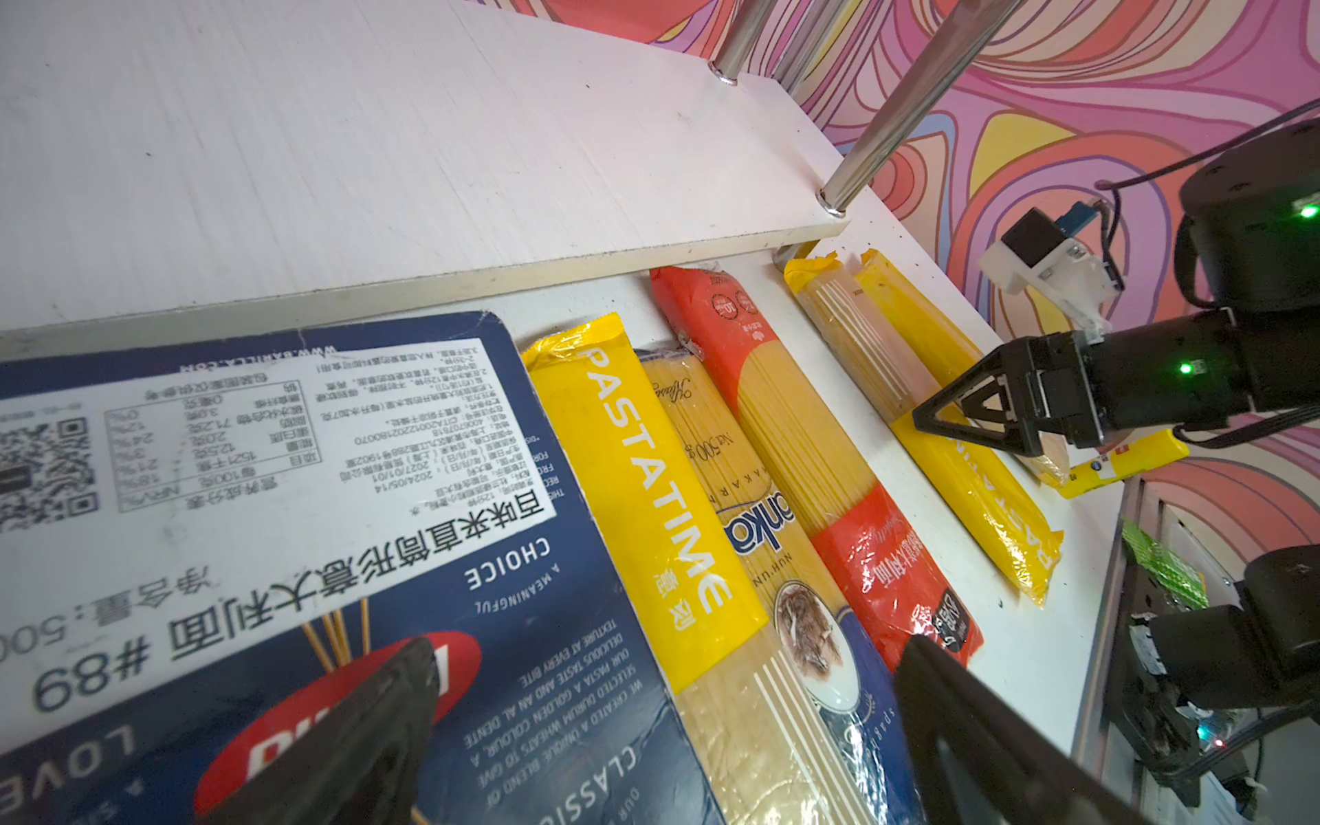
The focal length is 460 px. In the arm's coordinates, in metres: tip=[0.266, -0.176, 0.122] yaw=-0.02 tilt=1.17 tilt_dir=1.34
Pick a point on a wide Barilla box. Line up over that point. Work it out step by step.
Wide Barilla box: pixel (282, 505)
Spot straight below the gripper: (592, 693)
Error right in the image ≈ -0.084 m
Error up in the image ≈ 0.031 m
Image right, in the arm's axes = (cos(yaw), sin(yaw)) = (cos(-0.02), sin(-0.02)) = (1.000, -0.020)
Image up, in the arm's axes = (-sin(yaw), cos(yaw)) = (0.020, 1.000)
Move = error right × image right + error up × image up = -0.084 × (1.000, -0.020) + 0.031 × (0.020, 1.000) = (-0.083, 0.033) m
Goal = tip + move = (0.266, -0.176) + (-0.083, 0.033) = (0.183, -0.143) m
Distance to move = √((-0.083)² + 0.033²) = 0.089 m
Lined up to begin with (within 0.02 m)? 0.089 ≥ 0.02, so no
